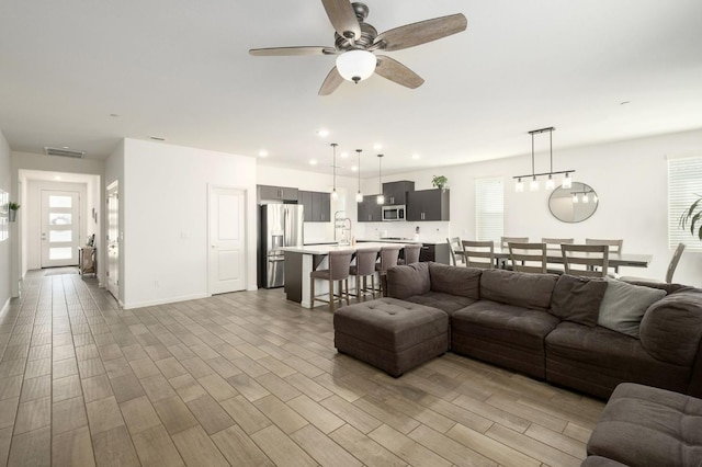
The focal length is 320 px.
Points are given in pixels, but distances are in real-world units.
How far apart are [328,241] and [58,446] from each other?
22.3 feet

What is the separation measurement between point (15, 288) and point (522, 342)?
8087 mm

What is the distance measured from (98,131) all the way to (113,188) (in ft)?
5.38

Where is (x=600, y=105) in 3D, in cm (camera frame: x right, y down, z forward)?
(285, -146, 370)

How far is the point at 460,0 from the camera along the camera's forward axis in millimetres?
1958

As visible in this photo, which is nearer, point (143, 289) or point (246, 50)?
point (246, 50)

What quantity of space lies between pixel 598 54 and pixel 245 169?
5.50m

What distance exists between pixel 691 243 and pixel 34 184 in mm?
15156

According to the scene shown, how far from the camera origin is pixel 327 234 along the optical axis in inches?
338

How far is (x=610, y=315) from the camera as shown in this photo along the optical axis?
259cm

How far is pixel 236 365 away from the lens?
3016 mm

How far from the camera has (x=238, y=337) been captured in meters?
3.75

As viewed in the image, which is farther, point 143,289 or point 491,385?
point 143,289

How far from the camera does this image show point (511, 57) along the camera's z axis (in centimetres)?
263

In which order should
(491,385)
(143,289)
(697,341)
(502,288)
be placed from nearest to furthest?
(697,341) < (491,385) < (502,288) < (143,289)

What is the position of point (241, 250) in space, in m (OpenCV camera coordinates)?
(-2.14, 0.33, 6.37)

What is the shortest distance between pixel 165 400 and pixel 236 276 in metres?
3.97

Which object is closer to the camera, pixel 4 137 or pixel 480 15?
pixel 480 15

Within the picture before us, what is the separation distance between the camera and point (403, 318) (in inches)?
115

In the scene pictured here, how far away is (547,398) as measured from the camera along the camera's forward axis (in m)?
2.41

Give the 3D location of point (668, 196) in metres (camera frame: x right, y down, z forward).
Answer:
(4.81, -0.56, 4.91)

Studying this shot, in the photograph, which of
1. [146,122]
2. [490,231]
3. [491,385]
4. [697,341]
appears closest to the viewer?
[697,341]

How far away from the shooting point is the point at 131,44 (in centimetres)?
241
